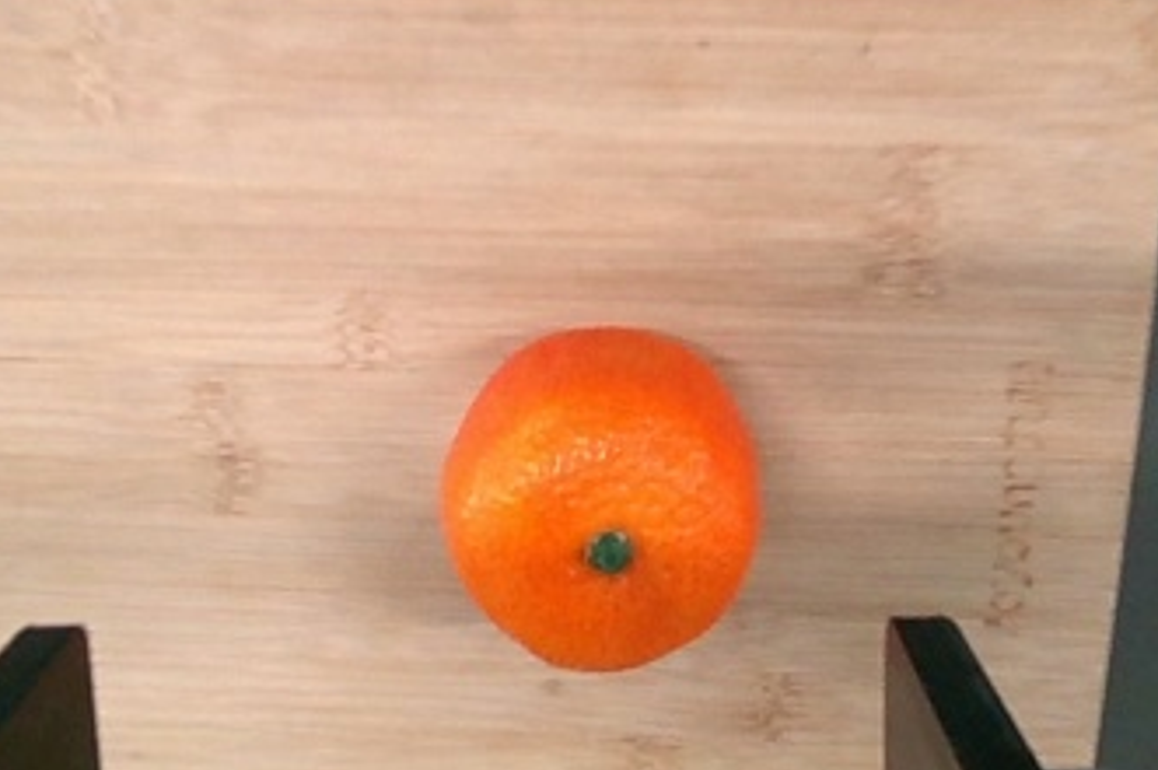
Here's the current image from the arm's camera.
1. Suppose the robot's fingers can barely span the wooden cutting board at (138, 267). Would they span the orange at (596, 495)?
yes
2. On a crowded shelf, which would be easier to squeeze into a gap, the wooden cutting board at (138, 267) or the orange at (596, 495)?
the orange
